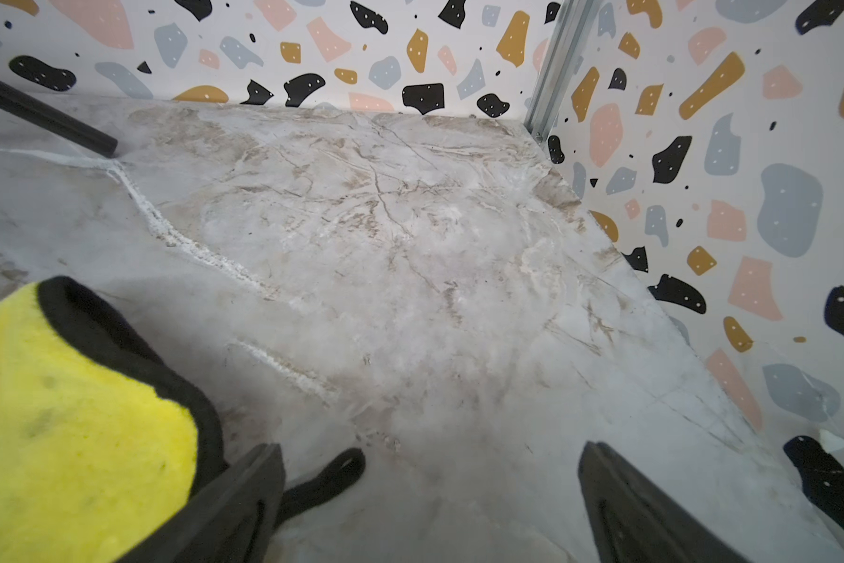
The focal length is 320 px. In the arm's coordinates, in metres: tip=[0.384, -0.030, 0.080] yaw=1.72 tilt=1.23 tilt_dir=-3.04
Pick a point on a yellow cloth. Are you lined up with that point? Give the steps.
Yellow cloth: pixel (93, 448)
Going straight down, the gripper lands at: (415, 507)
Gap right in the image ≈ -0.127 m
Gap up in the image ≈ 0.010 m
Image right, in the arm's axes = (cos(yaw), sin(yaw)) = (cos(1.72), sin(1.72)) = (-0.149, 0.989)
Image up, in the arm's axes = (-sin(yaw), cos(yaw)) = (-0.989, -0.149)
Move = gap right × image right + gap up × image up = -0.127 × (-0.149, 0.989) + 0.010 × (-0.989, -0.149) = (0.009, -0.127) m
Target = tip + move = (0.384, -0.030) + (0.009, -0.127) = (0.393, -0.157) m
Length of the move = √(0.009² + (-0.127)²) = 0.127 m
Lined up (within 0.02 m)? 0.127 ≥ 0.02, so no
